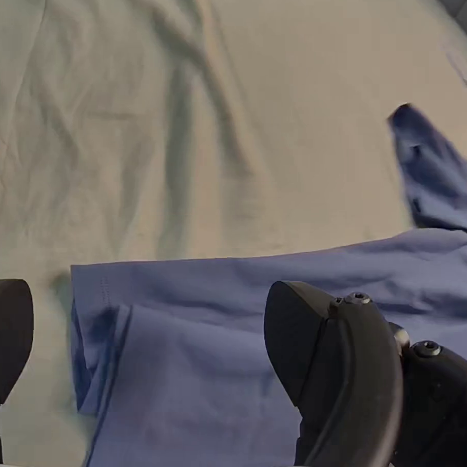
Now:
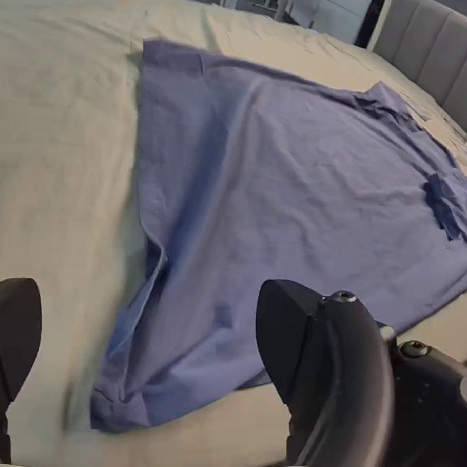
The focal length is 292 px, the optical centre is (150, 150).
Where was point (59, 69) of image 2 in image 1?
out of view
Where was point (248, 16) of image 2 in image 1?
out of view
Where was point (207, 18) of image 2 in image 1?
out of view
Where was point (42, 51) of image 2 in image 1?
out of view
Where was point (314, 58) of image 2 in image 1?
out of view
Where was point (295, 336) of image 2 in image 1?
on the gripper
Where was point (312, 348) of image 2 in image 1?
on the gripper
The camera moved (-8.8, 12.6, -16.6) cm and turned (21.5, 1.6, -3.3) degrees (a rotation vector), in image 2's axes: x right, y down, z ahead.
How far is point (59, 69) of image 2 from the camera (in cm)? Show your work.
Match in image 1: out of view, so can't triangulate
Depth ≈ 38.2 cm
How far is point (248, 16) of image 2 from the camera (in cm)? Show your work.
Match in image 1: out of view, so can't triangulate
Depth ≈ 92.7 cm
